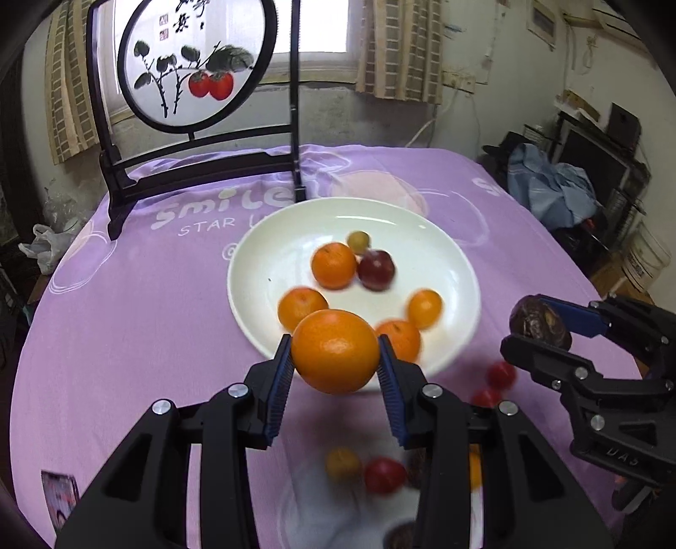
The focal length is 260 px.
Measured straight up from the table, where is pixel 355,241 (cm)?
1.7 cm
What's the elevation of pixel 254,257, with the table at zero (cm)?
1.5 cm
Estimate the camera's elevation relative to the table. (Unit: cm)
21.0 cm
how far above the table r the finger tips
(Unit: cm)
8.8 cm
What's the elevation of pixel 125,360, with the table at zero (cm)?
0.0 cm
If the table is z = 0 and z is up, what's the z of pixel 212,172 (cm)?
2.9 cm
